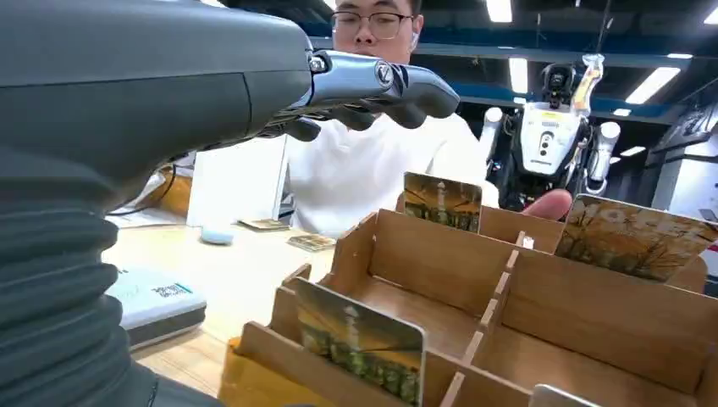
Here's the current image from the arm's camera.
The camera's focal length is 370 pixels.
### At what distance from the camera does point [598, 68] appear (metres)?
1.72

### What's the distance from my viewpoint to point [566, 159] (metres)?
1.78

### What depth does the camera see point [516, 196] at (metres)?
1.98

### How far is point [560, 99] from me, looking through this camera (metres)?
1.84

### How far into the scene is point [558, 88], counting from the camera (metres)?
1.86

